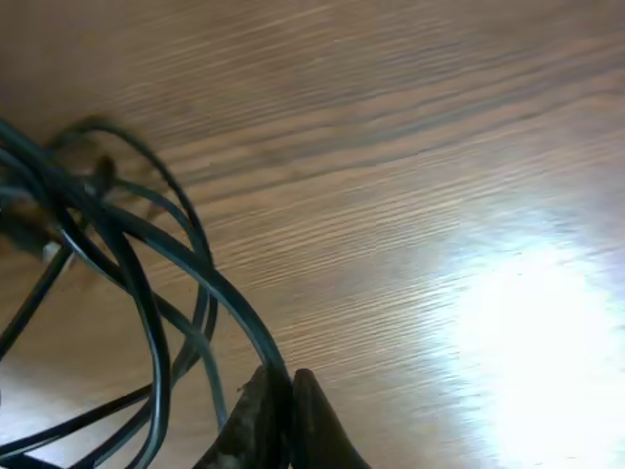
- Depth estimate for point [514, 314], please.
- 22.3 cm
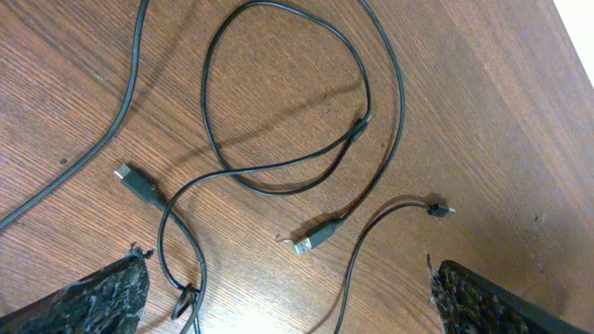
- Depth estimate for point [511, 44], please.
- 35.1 cm
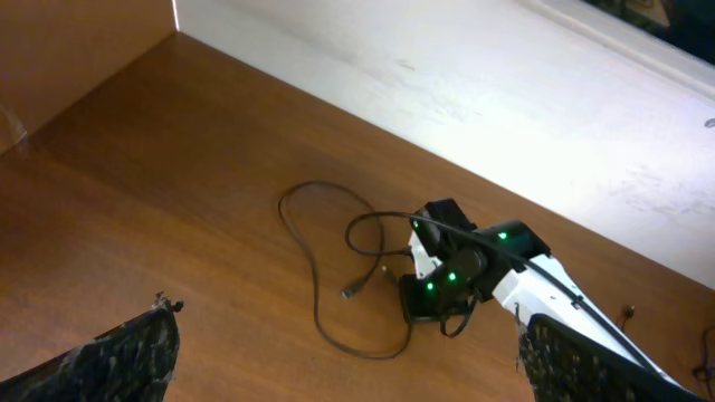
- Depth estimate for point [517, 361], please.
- 63.7 cm
